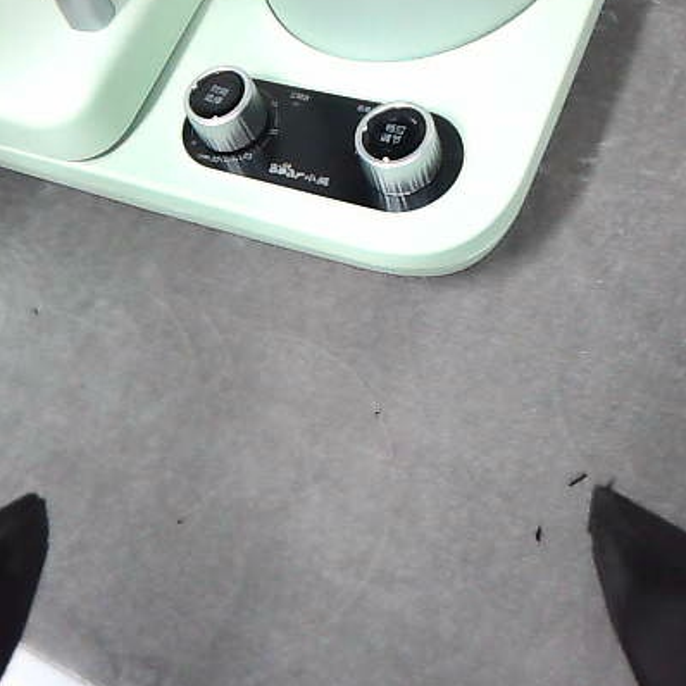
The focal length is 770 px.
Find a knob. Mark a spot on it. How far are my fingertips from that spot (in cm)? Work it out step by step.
Where the fingertips would meet: pixel (321, 516), depth ≈ 12.3 cm
Knob: pixel (226, 107), depth ≈ 34.0 cm
Forward = object depth - fingertip depth = 34.0 - 12.3 = 21.7 cm
Right of the fingertips ≈ -4.0 cm
Down from the fingertips ≈ -12.7 cm
Straight-line distance = √(forward² + right² + down²) = √(21.7² + (-4.0)² + (-12.7)²) = 25.5 cm
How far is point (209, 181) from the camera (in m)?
0.351
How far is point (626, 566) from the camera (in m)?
0.107
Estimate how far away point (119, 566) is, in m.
0.349
